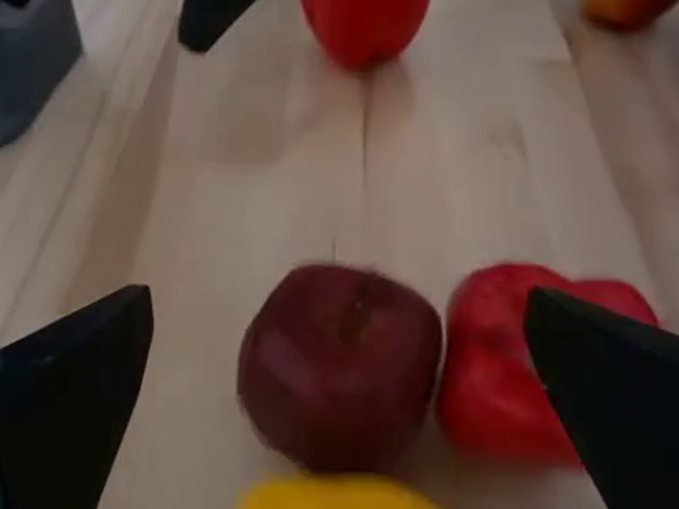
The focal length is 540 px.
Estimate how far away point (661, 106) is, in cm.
31.9
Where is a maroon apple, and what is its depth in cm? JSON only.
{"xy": [341, 347], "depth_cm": 15.4}
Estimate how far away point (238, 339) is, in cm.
23.4
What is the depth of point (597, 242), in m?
0.260
